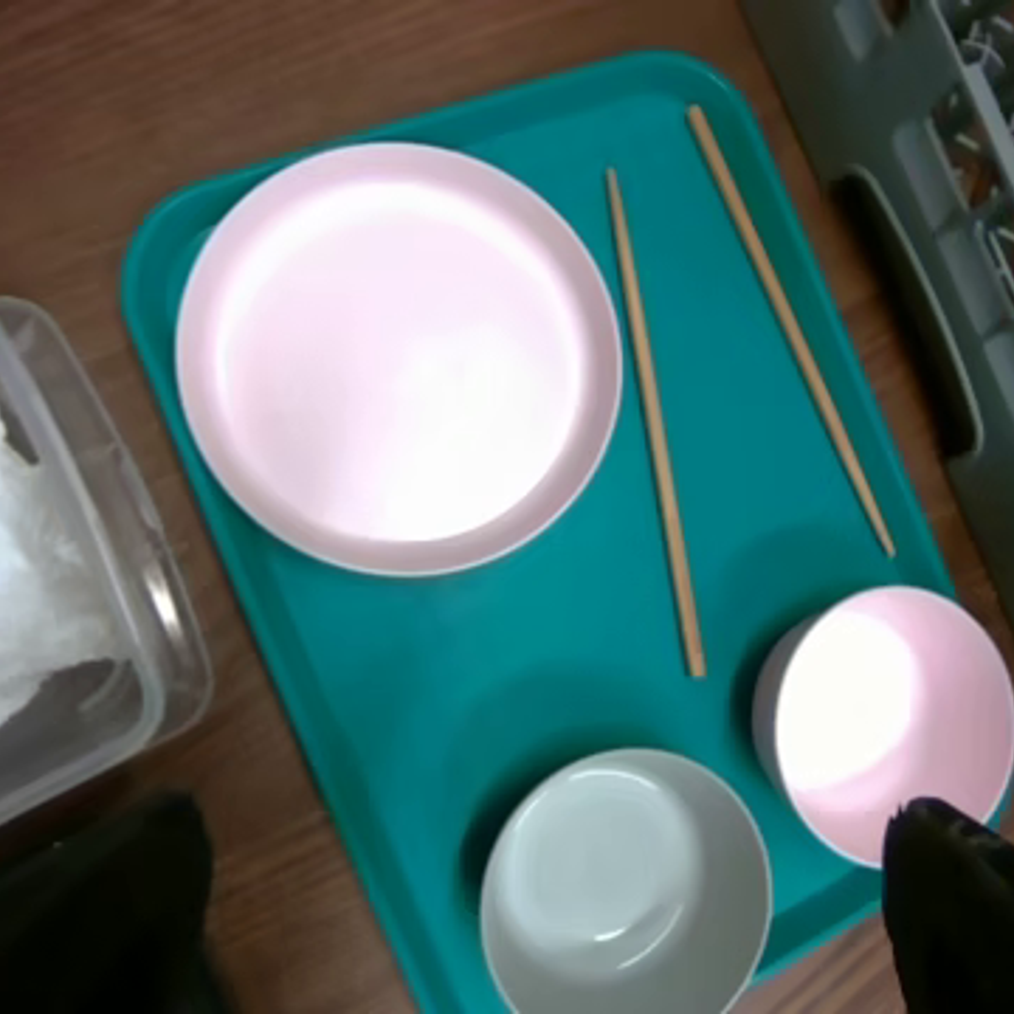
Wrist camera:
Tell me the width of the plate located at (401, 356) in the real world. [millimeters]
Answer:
187
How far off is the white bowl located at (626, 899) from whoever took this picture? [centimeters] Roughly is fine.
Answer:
40
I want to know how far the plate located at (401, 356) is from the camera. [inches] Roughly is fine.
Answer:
16
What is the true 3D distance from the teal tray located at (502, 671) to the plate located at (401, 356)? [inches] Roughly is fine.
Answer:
6
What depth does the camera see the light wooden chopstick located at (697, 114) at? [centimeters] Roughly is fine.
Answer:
45
